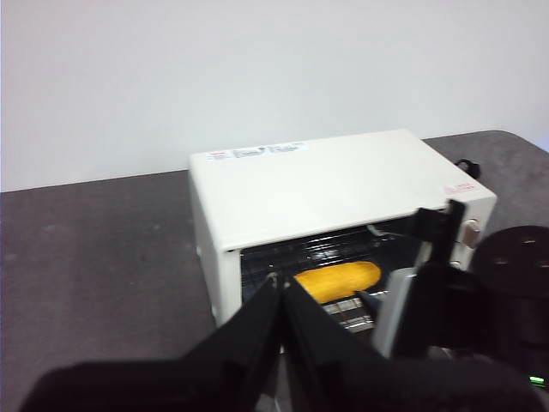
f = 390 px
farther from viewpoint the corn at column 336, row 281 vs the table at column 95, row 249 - the table
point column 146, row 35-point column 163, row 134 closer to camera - point column 146, row 35
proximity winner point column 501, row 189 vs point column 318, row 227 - point column 318, row 227
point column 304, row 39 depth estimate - 79.5 centimetres
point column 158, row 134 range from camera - 82.4 centimetres
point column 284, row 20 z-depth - 76.1 centimetres
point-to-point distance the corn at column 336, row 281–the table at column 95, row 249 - 43.2 centimetres
